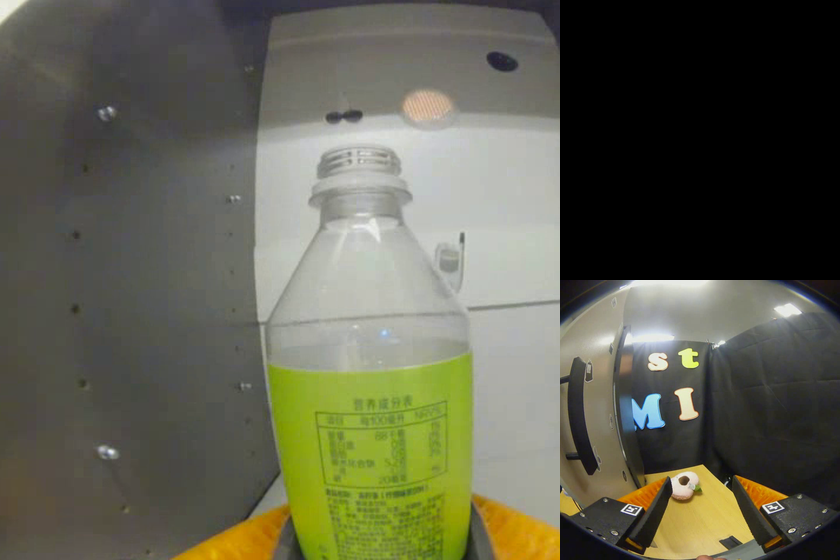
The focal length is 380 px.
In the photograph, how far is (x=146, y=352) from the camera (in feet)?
0.599

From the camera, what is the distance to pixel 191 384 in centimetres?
21.7

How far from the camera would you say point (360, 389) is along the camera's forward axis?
0.270ft

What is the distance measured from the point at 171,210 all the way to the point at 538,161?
1.077 ft

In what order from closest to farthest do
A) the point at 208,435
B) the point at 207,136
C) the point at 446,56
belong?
the point at 208,435 → the point at 207,136 → the point at 446,56

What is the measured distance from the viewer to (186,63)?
0.228 meters

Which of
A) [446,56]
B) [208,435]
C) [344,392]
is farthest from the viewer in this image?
[446,56]

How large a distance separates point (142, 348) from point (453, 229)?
26.1 cm

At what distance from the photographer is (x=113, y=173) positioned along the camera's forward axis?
168 millimetres

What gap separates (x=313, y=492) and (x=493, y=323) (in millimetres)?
252

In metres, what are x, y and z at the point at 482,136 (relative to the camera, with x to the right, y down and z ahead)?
(0.188, -0.165, 0.304)

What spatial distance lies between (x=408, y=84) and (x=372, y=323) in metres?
0.368

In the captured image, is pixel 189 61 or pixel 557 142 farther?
pixel 557 142

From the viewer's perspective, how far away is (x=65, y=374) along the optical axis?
0.127 metres

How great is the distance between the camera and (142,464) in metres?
0.154

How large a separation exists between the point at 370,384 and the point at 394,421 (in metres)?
0.012

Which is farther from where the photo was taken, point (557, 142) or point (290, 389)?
point (557, 142)

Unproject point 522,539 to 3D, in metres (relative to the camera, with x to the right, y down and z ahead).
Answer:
(0.067, 0.090, 0.069)

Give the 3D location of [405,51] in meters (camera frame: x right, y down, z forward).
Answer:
(0.124, -0.311, 0.348)

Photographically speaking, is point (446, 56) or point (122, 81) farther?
point (446, 56)

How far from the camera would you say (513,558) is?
0.062 meters

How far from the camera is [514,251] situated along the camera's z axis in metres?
0.277

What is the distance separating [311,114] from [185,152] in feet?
0.578
